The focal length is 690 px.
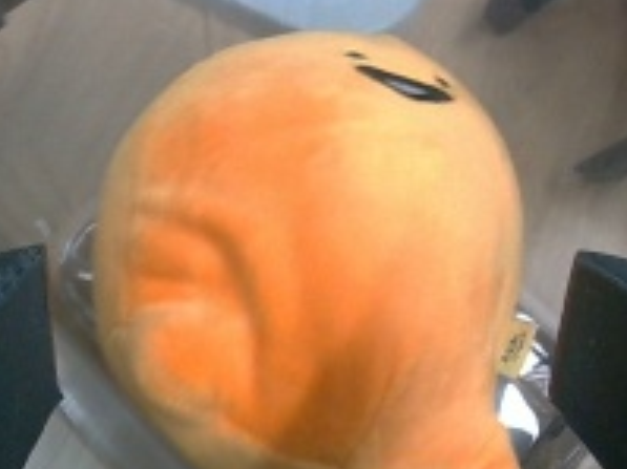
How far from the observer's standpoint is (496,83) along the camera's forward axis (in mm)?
316

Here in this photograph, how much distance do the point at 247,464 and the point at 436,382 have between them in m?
0.05

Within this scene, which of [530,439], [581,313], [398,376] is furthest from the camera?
[530,439]

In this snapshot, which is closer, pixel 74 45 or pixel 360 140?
pixel 360 140

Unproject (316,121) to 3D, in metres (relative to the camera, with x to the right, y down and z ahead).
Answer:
(0.000, -0.027, 0.166)

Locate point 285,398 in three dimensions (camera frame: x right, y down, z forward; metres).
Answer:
(-0.007, 0.036, 0.151)

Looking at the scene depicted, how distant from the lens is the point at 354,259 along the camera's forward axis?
15.2 cm

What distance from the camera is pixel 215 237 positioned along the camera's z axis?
6.22 inches

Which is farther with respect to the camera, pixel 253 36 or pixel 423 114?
pixel 253 36

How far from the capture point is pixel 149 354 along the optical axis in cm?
15.1

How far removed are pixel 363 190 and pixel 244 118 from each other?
0.119 ft

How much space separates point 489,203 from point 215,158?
0.07 m

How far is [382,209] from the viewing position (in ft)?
0.51

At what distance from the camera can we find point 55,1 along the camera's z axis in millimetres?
311

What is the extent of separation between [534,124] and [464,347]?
0.573 ft

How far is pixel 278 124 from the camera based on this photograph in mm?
167

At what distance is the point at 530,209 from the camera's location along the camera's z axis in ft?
0.96

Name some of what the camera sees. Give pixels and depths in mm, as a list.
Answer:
- toy (316, 253): 153 mm
